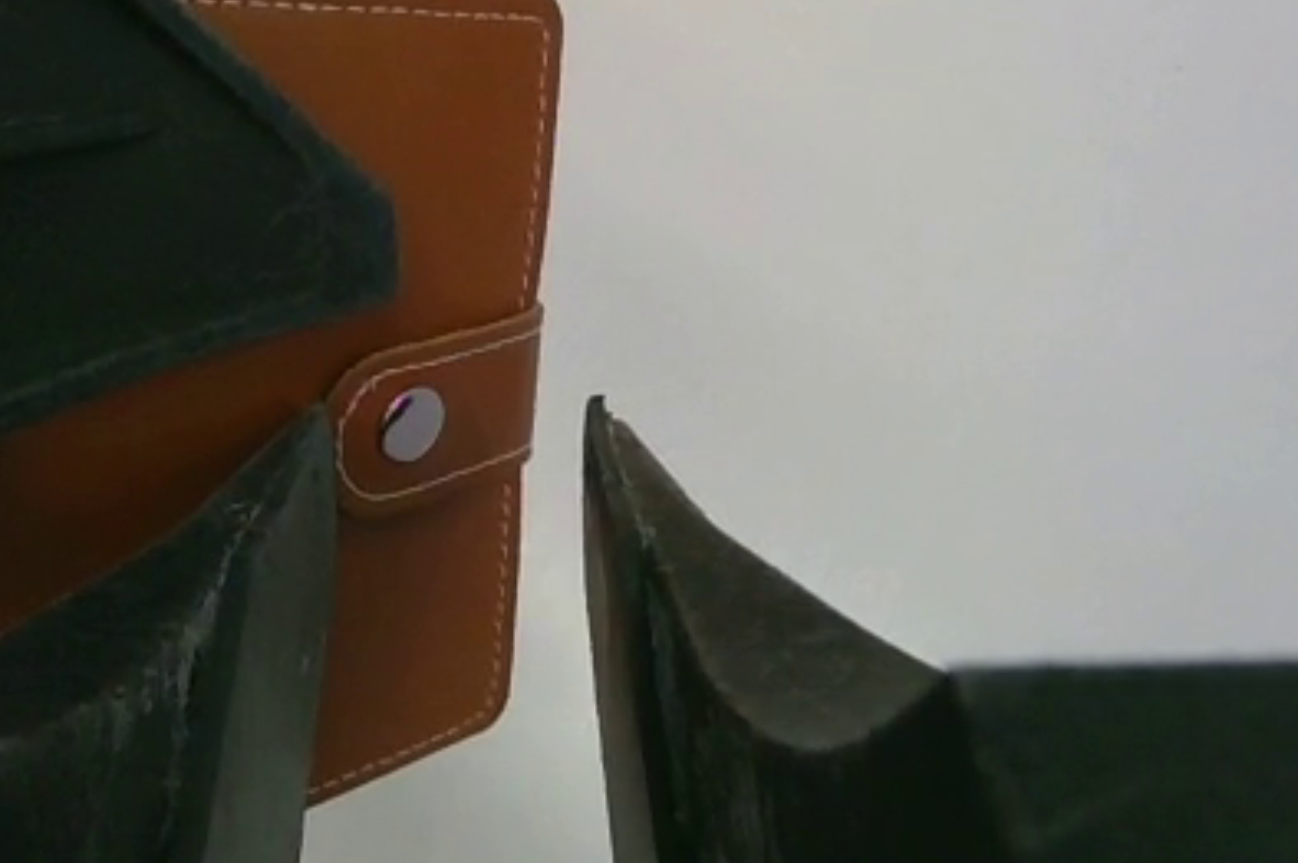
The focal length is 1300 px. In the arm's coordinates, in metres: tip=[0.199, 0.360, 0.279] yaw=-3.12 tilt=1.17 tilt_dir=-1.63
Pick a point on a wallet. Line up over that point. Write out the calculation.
Wallet: at (423, 77)
Where the gripper would land: (445, 468)
Offset right in the image ~ -0.006 m
Offset up in the image ~ 0.041 m
Image right, in the arm's axes = (cos(yaw), sin(yaw)) = (cos(-3.12), sin(-3.12)) = (-1.000, -0.022)
Image up, in the arm's axes = (-sin(yaw), cos(yaw)) = (0.022, -1.000)
Move = offset right * image right + offset up * image up = -0.006 * (-1.000, -0.022) + 0.041 * (0.022, -1.000) = (0.007, -0.041) m
New position = tip + move = (0.199, 0.360) + (0.007, -0.041) = (0.206, 0.319) m
Length of the move = sqrt(0.007**2 + (-0.041)**2) = 0.042 m
Lined up before the move (within 0.02 m)? 0.042 >= 0.02, so no
